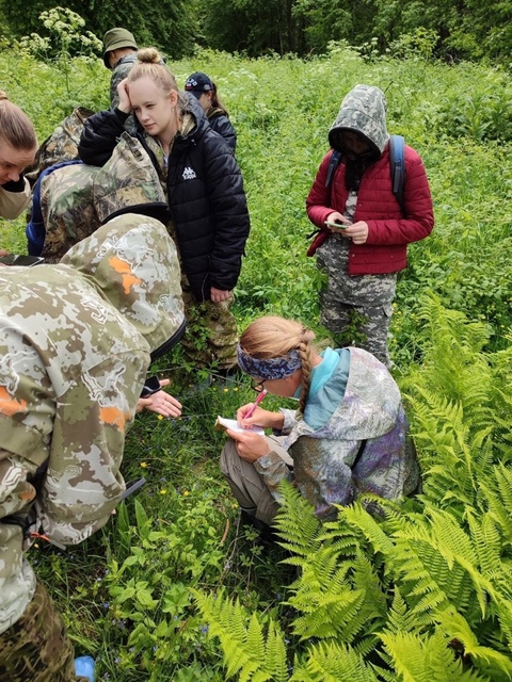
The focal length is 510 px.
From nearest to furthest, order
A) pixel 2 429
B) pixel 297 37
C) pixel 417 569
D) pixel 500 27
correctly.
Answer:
pixel 2 429 → pixel 417 569 → pixel 500 27 → pixel 297 37

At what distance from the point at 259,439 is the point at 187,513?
0.49 m

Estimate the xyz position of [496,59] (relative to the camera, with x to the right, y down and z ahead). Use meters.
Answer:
(6.17, -7.23, 13.09)

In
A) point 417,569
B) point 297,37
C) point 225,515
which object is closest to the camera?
point 417,569

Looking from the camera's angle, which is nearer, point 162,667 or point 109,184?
point 162,667

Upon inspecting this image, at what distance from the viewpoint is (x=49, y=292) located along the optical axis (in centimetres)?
130

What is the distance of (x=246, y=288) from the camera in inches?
181

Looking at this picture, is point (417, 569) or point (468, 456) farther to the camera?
point (468, 456)

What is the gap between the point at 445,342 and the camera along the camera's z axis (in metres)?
2.76

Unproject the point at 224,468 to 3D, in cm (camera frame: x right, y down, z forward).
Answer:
(-15, 61, 243)

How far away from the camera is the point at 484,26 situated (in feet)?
50.4

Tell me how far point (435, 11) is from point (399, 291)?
758 inches

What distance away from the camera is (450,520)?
190cm

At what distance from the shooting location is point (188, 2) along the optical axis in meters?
21.5

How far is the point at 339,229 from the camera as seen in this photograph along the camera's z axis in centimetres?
313

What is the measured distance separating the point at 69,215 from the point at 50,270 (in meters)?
1.46

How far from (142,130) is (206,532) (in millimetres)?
2213

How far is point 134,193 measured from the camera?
2.64 meters

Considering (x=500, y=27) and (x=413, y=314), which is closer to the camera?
(x=413, y=314)

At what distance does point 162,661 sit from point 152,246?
1573 millimetres

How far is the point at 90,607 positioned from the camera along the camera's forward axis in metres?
2.21

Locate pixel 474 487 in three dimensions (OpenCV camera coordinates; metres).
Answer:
(0.90, 0.60, 2.10)

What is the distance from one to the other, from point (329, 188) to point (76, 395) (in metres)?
2.44
